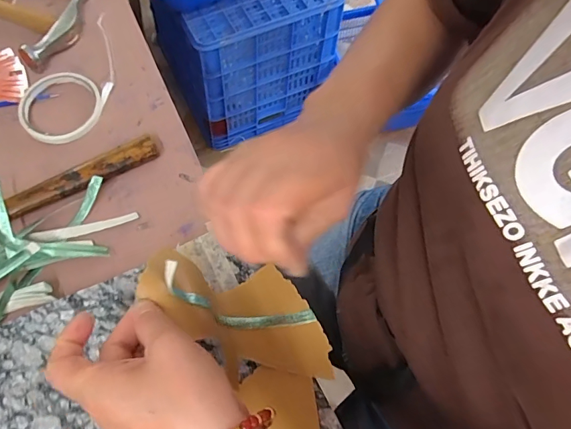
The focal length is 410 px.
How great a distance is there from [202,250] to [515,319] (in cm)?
22.9

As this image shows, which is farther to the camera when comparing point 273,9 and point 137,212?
point 273,9

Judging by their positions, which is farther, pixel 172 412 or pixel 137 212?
pixel 137 212

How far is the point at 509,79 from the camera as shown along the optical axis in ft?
0.71

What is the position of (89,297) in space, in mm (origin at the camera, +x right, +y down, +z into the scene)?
(-166, 70, 317)

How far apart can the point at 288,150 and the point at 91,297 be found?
213 millimetres

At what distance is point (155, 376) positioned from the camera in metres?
0.19

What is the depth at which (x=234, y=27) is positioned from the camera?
1.01 m

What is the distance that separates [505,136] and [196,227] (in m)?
0.25

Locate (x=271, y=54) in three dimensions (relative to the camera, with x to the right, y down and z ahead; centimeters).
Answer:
(-4.7, -41.0, 109.8)

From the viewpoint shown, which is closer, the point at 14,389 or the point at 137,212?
the point at 14,389

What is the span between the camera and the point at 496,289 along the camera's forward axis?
0.723 feet

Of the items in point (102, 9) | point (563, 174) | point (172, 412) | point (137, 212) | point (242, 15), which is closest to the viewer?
point (172, 412)

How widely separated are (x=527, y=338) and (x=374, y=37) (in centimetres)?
23.5

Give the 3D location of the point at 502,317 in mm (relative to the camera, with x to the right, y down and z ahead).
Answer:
(106, 53, 218)

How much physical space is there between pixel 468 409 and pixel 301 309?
0.427 feet

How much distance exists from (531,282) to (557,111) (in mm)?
76

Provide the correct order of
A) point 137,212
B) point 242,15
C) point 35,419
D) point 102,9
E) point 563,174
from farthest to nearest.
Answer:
point 242,15 → point 102,9 → point 137,212 → point 35,419 → point 563,174

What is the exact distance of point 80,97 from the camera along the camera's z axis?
0.44 m

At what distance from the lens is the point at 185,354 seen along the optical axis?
0.655 ft

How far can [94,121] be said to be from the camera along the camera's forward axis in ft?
1.38

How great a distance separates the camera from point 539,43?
0.21 m

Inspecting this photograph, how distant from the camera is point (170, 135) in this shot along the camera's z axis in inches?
16.83
